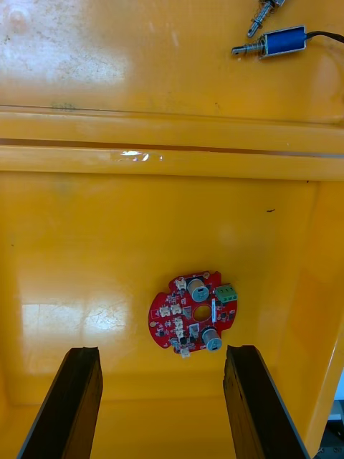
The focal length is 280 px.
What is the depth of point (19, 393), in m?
0.300
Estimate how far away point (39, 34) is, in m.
0.196
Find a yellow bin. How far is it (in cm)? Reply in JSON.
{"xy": [116, 155], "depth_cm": 18.0}
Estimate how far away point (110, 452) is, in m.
0.273
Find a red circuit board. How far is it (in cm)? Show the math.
Location: (166, 318)
Edge pixels: (157, 343), (222, 285)
Span in the image = sqrt((222 - 157)^2 + (343 - 285)^2) = 87 px
Physical span: about 8.6 cm
Distance = focal length * physical span / span in the image = 280 * 8.6 / 87 = 27.7 cm
